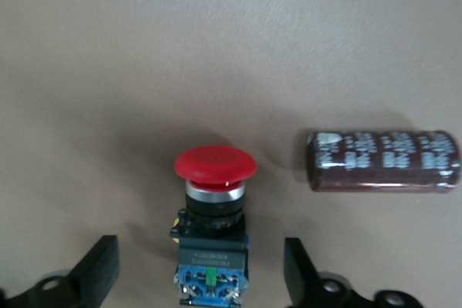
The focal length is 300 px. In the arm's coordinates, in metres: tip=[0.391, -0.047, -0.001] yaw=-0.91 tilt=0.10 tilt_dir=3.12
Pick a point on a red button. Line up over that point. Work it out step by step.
Red button: pixel (213, 221)
Going straight down, the gripper lands at: (204, 246)
Error right in the picture ~ 0.008 m
Error up in the picture ~ 0.024 m
Picture right, in the arm's axes = (cos(yaw), sin(yaw)) = (cos(-0.91), sin(-0.91)) = (0.614, -0.790)
Picture up, in the arm's axes = (-sin(yaw), cos(yaw)) = (0.790, 0.614)
Move = error right * picture right + error up * picture up = 0.008 * (0.614, -0.790) + 0.024 * (0.790, 0.614) = (0.024, 0.008) m
Goal = tip + move = (0.391, -0.047) + (0.024, 0.008) = (0.415, -0.039) m
Distance to move = sqrt(0.024**2 + 0.008**2) = 0.025 m
Lined up already (within 0.02 m)? 0.025 >= 0.02, so no
